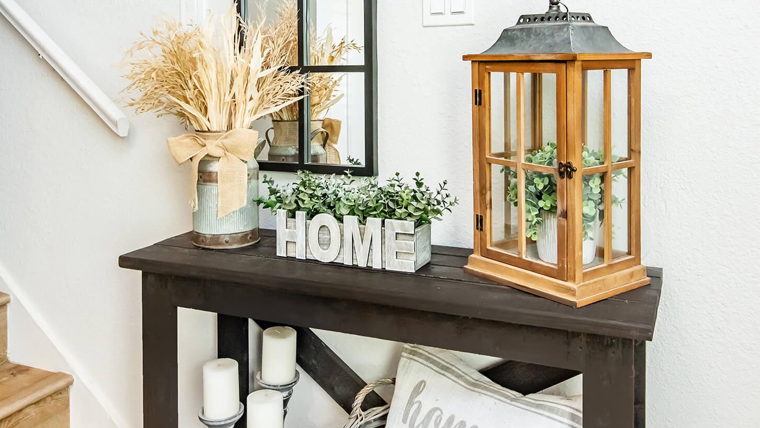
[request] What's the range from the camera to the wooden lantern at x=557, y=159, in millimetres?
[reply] approx. 1532 mm
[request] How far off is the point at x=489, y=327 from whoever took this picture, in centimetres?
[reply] approx. 157.2 cm
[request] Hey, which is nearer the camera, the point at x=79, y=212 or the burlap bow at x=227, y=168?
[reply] the burlap bow at x=227, y=168
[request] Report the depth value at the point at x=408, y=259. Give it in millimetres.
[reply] approx. 1717 mm
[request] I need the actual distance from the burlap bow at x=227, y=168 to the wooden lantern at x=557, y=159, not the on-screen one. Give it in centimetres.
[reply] approx. 71.2 cm
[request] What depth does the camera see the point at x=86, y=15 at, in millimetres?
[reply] approx. 2300 mm
